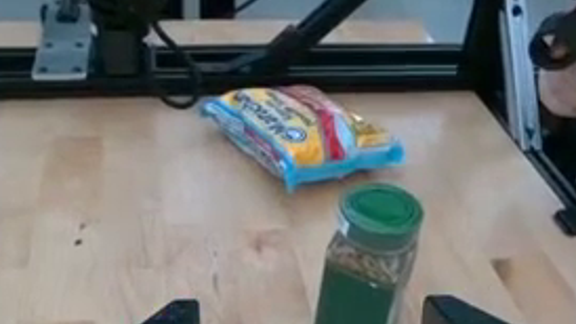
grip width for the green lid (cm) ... 4
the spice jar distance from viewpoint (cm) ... 36
